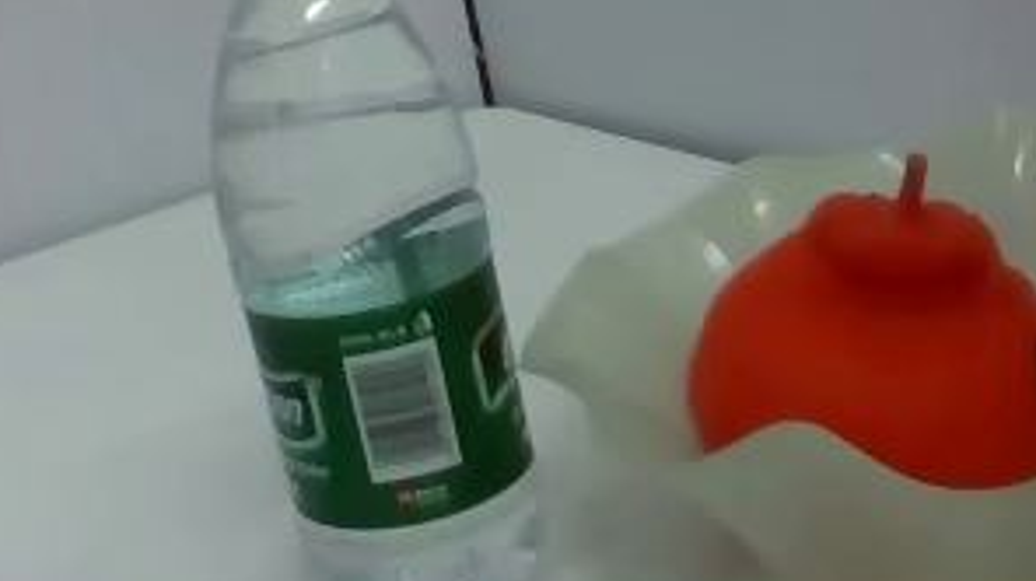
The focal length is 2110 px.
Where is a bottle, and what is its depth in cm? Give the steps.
Position in the image: (348, 201)
Edges: (234, 263), (484, 213)
Size in pixels = √((484 − 234)² + (263 − 213)²) = 255 px
Actual size ≈ 5.8 cm
Depth = focal length × actual size ÷ size in pixels = 2110 × 5.8 ÷ 255 = 48.0 cm
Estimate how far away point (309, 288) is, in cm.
46.9
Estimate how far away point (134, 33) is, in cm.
88.2
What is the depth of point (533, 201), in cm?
80.5
